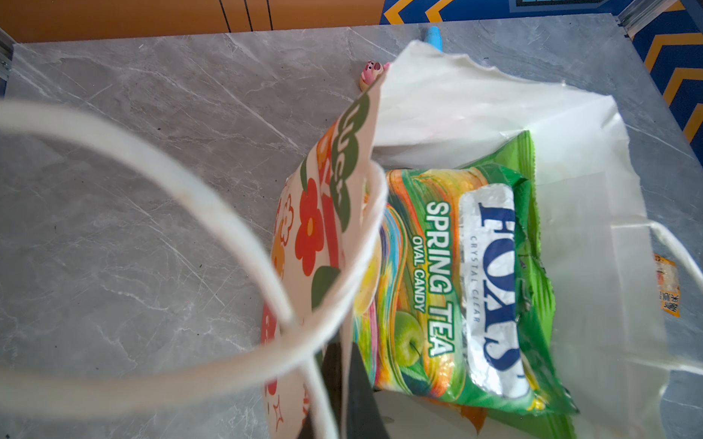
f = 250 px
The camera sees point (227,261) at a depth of 32.8 centimetres.
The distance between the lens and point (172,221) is 33.0 centimetres.
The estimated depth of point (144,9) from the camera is 37.4 centimetres.
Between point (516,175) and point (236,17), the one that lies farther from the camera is point (236,17).
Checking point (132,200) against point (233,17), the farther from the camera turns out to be point (233,17).
